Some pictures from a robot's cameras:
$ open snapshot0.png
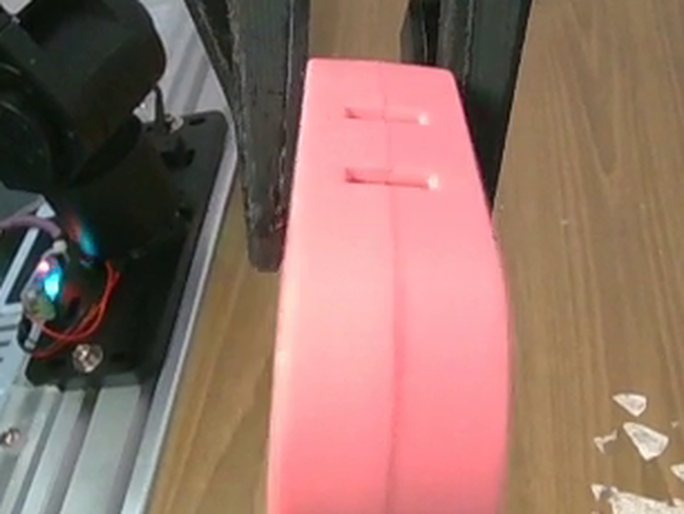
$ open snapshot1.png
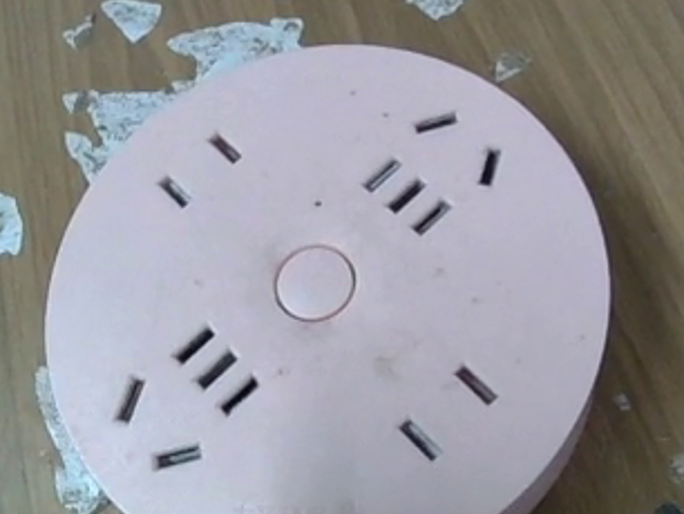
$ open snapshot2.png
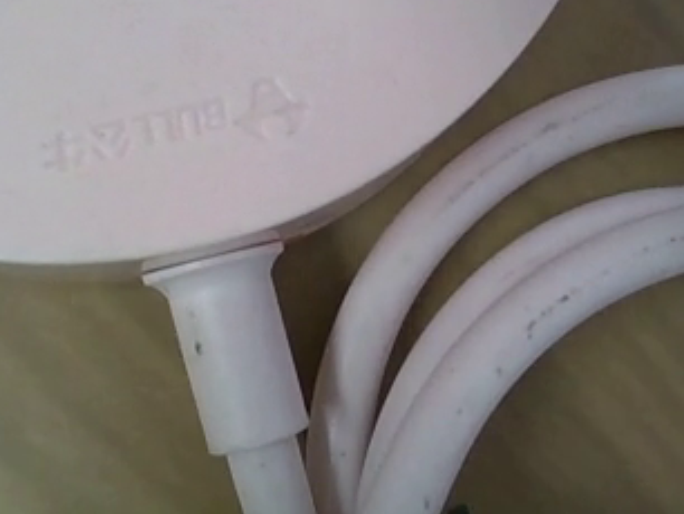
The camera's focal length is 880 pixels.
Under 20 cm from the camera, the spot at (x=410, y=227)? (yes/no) yes
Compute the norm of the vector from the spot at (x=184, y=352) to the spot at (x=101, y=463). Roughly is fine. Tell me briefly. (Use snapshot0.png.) Estimated: 6 cm.
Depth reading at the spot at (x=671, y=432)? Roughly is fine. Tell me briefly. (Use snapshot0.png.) Its depth is about 32 cm.
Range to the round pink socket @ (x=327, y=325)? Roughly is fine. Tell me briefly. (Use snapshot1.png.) I'd estimate 15 cm.
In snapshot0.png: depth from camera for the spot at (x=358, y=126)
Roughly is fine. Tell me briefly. 9 cm.
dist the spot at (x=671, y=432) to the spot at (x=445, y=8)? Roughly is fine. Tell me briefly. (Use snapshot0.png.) The distance is about 26 cm.
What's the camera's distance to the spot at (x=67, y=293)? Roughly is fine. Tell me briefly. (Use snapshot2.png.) Its depth is about 10 cm.
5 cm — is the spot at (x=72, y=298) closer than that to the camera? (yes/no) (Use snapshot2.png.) no
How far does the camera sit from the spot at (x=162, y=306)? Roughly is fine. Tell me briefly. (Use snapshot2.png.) Close to 10 cm.
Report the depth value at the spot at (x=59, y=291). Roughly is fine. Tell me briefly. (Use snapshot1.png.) It's roughly 16 cm from the lens.
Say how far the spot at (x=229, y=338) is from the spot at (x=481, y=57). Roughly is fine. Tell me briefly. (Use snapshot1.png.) roughly 9 cm
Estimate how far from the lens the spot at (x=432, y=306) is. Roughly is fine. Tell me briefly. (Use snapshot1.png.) I'd estimate 15 cm.
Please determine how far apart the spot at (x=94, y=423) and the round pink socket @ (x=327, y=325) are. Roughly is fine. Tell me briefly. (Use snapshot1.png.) That's roughly 4 cm.
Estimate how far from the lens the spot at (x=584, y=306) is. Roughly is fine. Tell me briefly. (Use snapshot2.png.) 9 cm, roughly.
